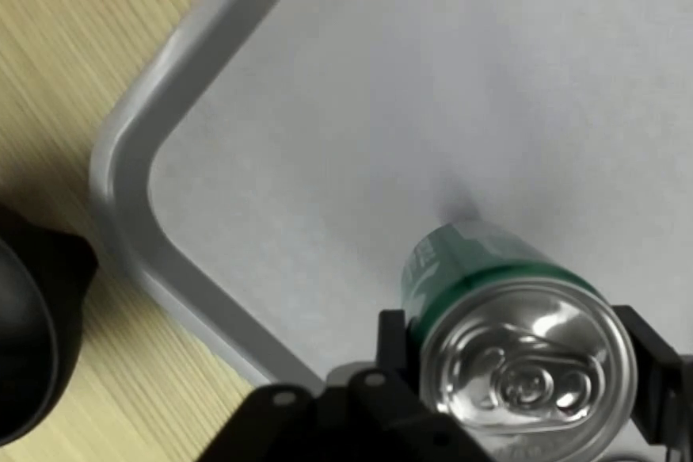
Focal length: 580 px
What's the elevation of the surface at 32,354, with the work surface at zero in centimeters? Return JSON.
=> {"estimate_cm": 1.6}
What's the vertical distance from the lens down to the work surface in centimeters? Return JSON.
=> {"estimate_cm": 26.4}
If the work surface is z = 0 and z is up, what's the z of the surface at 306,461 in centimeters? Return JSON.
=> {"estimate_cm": 17.1}
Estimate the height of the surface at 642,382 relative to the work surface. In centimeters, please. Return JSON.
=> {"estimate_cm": 13.3}
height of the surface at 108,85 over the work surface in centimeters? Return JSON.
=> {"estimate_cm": 0.0}
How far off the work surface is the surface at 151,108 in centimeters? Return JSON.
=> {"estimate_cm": 1.5}
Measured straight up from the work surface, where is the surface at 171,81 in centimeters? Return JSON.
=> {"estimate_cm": 1.5}
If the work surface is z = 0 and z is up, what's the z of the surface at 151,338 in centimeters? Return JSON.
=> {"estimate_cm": 0.0}
